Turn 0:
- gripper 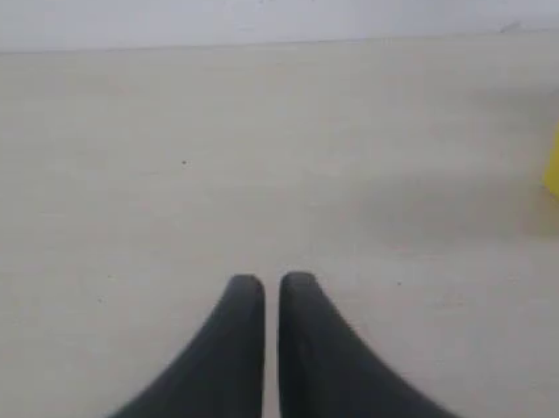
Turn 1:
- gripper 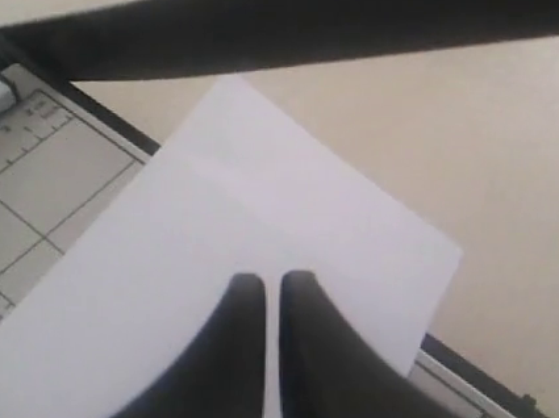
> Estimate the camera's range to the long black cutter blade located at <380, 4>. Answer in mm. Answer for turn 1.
about 121 millimetres
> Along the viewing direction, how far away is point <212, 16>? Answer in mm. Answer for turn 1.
about 164 millimetres
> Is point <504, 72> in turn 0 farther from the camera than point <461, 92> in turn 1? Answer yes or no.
yes
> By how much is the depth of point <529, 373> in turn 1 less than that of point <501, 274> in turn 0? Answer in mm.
160 millimetres
